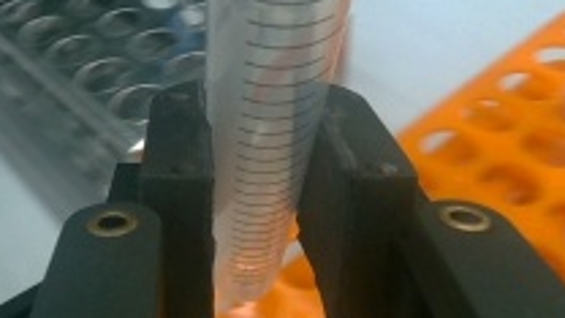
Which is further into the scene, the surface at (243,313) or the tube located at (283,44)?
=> the surface at (243,313)
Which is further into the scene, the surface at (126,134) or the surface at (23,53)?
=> the surface at (23,53)
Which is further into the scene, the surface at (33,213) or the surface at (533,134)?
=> the surface at (33,213)
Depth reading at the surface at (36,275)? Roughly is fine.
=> 236 mm
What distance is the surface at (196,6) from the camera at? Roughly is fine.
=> 234 mm
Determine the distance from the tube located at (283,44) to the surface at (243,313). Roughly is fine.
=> 118 mm
